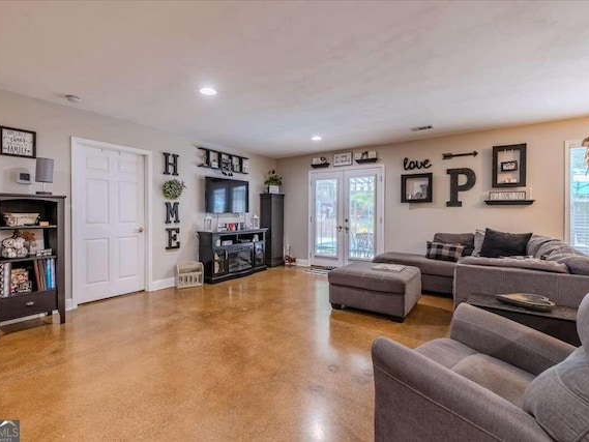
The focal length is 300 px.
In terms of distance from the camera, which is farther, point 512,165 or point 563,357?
point 512,165

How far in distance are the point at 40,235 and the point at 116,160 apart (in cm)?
132

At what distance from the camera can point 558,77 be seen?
2.93 m

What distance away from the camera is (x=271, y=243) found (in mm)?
6409

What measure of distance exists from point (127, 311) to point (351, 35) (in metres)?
3.63

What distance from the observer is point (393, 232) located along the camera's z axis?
558 cm

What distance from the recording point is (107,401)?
1.84m

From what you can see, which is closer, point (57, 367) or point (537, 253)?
point (57, 367)

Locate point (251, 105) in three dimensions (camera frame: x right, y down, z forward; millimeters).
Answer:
(-514, -1355, 3535)

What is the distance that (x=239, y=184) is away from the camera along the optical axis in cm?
575

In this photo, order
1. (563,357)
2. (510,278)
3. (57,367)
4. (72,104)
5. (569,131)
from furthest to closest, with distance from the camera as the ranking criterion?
1. (569,131)
2. (72,104)
3. (510,278)
4. (57,367)
5. (563,357)

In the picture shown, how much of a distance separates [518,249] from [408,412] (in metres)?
3.76

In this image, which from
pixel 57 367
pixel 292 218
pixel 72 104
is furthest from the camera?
pixel 292 218

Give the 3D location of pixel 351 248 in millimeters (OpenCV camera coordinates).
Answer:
(1121, 554, 6089)

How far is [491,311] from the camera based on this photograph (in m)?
2.26

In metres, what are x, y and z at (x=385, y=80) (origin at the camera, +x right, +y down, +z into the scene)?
(0.87, -1.35, 2.95)

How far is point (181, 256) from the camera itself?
4.87m

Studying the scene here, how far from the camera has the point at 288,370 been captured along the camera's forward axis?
2.24 m

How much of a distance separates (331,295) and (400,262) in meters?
1.50

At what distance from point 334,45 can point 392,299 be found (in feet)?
8.02

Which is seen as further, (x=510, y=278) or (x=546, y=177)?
(x=546, y=177)

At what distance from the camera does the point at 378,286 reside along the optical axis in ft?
10.8

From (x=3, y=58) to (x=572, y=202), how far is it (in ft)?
21.3
